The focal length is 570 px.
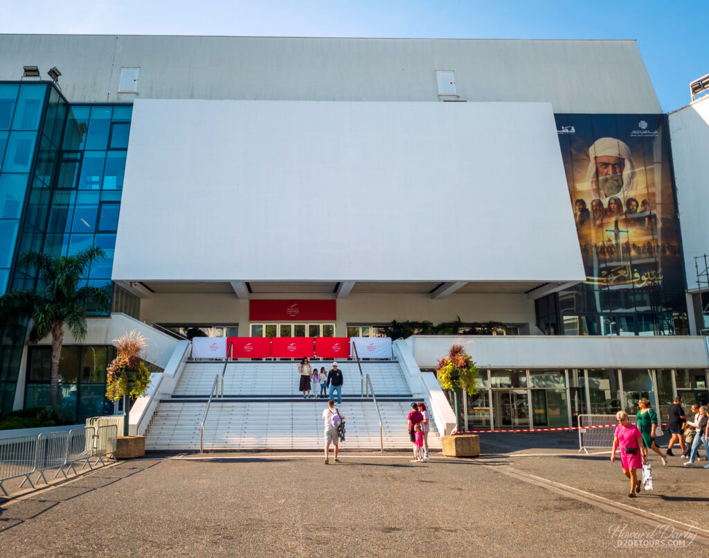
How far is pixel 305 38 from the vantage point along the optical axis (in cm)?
3369

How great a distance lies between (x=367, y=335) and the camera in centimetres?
3216

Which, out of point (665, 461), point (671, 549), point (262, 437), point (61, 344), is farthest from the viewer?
point (61, 344)

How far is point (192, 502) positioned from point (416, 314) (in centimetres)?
2431

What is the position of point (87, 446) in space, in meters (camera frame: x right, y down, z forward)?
(-6.49, 4.05, 13.76)

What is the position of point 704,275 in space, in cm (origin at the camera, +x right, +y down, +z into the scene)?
(1816, -18, 2938)

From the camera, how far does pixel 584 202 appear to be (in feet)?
99.1

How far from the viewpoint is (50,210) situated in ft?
88.6

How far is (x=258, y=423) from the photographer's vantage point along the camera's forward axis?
18.0m

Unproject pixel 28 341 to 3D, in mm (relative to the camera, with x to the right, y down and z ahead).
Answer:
(-14005, 2679, 24344)

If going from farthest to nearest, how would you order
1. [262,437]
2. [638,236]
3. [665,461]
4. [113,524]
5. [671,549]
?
1. [638,236]
2. [262,437]
3. [665,461]
4. [113,524]
5. [671,549]

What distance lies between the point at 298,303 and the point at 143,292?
8201 mm

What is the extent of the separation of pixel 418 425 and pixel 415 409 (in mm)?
678

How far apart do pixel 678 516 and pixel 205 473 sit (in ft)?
28.4

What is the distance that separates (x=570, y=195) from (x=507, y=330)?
27.2 ft

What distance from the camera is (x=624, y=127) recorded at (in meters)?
31.3

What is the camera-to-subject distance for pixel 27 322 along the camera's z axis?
78.6 ft

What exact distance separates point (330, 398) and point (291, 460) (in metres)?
5.15

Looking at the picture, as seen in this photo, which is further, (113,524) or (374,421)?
(374,421)

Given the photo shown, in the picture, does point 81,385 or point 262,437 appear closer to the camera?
point 262,437

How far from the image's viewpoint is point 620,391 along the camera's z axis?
25.8 metres

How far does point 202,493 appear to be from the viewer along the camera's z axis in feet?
30.9
